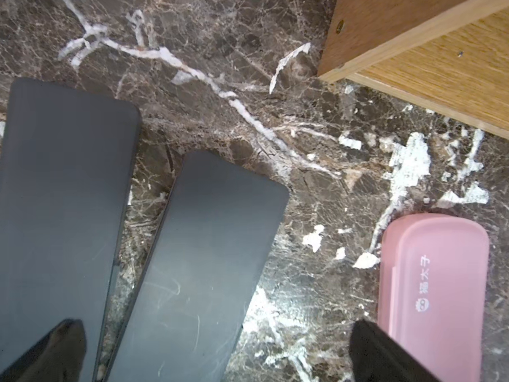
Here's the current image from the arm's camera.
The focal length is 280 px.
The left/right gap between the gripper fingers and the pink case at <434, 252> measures 15 cm right.
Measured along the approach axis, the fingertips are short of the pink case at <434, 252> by 9 cm.
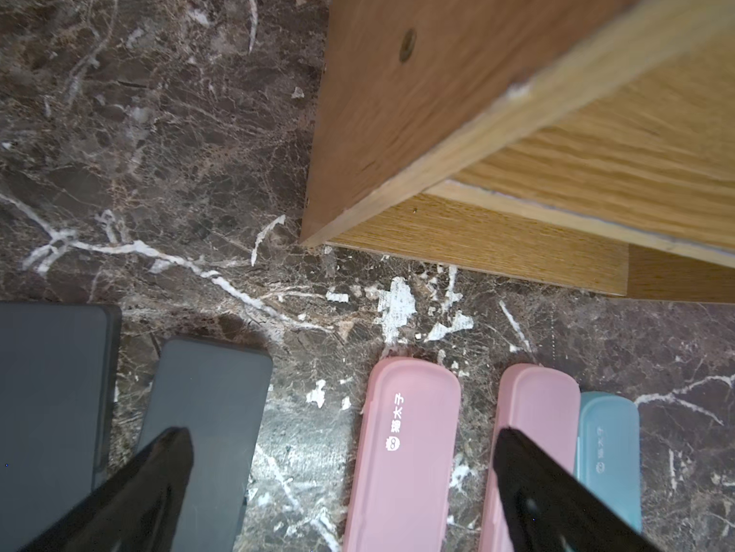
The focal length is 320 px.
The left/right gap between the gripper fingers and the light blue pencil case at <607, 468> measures 24 cm right.
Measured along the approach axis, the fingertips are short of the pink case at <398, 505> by 7 cm.
